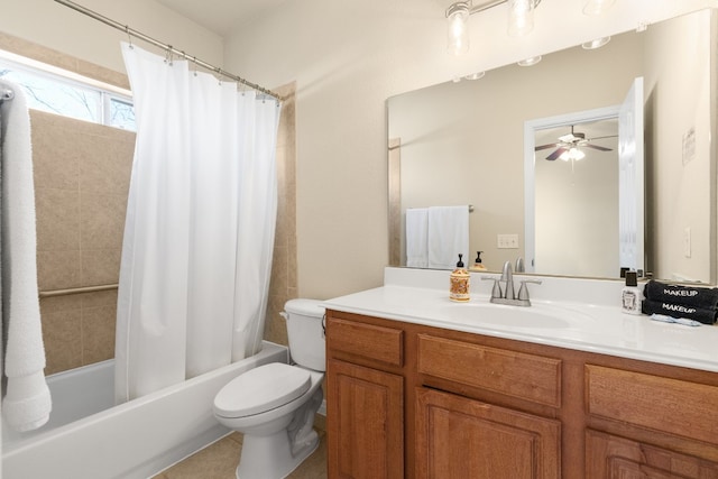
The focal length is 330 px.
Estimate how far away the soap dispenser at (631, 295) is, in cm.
113.2
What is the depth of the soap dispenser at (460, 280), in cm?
139.6
